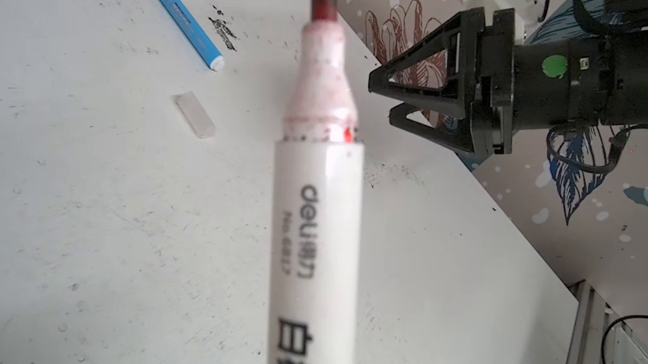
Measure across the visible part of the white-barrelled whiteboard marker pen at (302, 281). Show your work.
Physical size ≈ 1.4 cm
Edges: (270, 280), (357, 284)
Size in pixels = √((357 - 270)² + (284 - 280)²) = 87 px
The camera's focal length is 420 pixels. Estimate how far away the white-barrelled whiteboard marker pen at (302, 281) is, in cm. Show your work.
Depth = focal length · physical size / size in pixels = 420 · 1.4 / 87 = 6.8 cm
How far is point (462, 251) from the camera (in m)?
0.47
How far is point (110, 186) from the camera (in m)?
0.27
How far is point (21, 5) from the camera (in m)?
0.32
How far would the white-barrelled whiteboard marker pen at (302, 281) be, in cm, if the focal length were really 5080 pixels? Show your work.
Depth = focal length · physical size / size in pixels = 5080 · 1.4 / 87 = 81.7 cm
